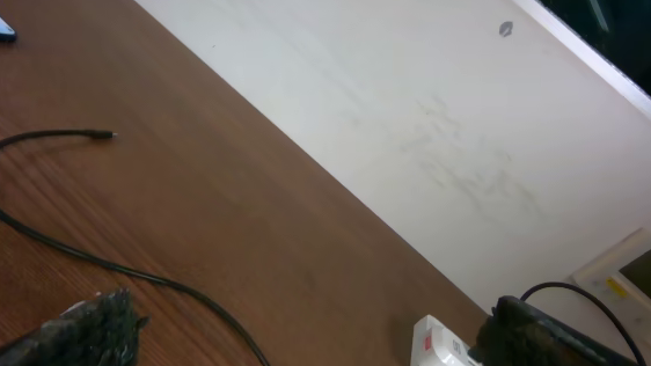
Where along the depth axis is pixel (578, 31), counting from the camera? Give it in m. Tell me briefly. From the lens, pixel (578, 31) is about 0.504 metres away.
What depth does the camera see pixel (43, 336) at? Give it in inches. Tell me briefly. Measured from the camera, pixel (43, 336) is 2.6 inches away.
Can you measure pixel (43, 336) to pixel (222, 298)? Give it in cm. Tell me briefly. The segment joining pixel (43, 336) and pixel (222, 298) has a length of 25.7 centimetres.
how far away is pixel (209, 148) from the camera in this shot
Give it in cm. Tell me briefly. Pixel (209, 148) has a depth from the camera of 46.2 centimetres.
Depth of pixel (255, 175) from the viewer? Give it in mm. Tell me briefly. The camera is separated from pixel (255, 175) by 486 millimetres.
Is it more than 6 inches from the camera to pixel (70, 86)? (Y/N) Y
